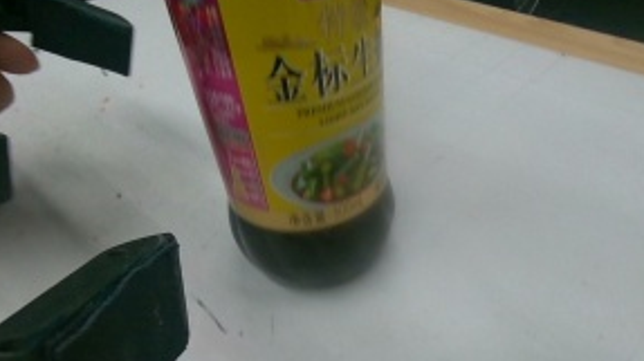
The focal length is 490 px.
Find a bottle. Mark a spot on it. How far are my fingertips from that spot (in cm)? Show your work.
Where the fingertips would meet: at (421, 263), depth ≈ 11.2 cm
Bottle: at (299, 135), depth ≈ 14.5 cm
Ahead = object depth − fingertip depth = 14.5 − 11.2 = 3.3 cm
Right of the fingertips ≈ -3.3 cm
Down from the fingertips ≈ -3.6 cm
Distance = √(ahead² + right² + down²) = √(3.3² + (-3.3)² + (-3.6)²) = 5.9 cm
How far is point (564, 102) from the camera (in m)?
0.293
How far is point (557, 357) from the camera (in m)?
0.169
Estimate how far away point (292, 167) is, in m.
0.152
